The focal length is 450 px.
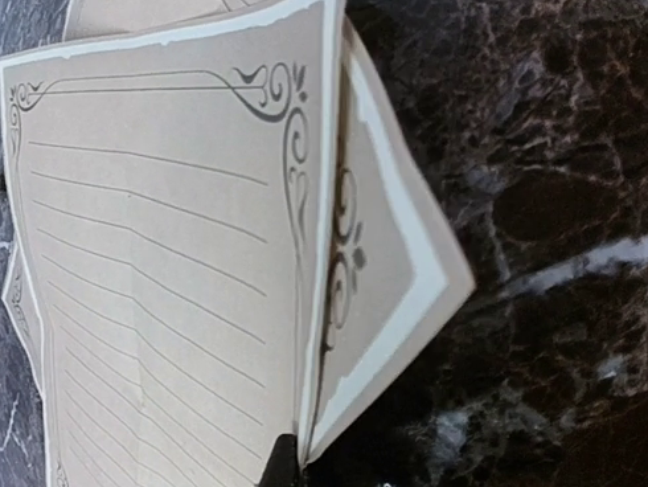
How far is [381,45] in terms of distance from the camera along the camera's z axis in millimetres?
85

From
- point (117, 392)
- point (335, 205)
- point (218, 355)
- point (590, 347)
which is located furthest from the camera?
point (117, 392)

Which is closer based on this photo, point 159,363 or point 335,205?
point 335,205

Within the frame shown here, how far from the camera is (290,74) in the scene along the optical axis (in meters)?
0.089

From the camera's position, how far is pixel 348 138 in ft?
0.273

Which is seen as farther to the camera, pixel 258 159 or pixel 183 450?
pixel 183 450

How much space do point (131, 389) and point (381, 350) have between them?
108 millimetres

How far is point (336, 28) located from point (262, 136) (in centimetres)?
2.9

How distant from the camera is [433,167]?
0.269ft

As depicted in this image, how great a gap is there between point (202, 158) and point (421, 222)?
59mm

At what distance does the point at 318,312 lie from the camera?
0.092m

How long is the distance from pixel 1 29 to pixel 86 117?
0.856 ft

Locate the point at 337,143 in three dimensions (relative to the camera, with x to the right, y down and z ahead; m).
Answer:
(0.003, -0.019, 0.084)

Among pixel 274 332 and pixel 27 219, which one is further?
pixel 27 219

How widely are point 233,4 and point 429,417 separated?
106 millimetres

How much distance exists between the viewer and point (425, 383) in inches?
3.38

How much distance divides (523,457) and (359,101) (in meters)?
0.074

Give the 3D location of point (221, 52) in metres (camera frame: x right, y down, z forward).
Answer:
(-0.024, -0.046, 0.101)

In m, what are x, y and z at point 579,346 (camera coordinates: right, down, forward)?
(0.044, 0.018, 0.068)

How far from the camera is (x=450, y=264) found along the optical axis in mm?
79

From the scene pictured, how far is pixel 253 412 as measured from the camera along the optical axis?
108 millimetres

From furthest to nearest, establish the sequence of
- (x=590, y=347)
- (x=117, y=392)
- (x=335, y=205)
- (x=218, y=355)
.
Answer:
(x=117, y=392) > (x=218, y=355) > (x=335, y=205) > (x=590, y=347)

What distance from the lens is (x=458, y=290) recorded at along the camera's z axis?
0.079 metres
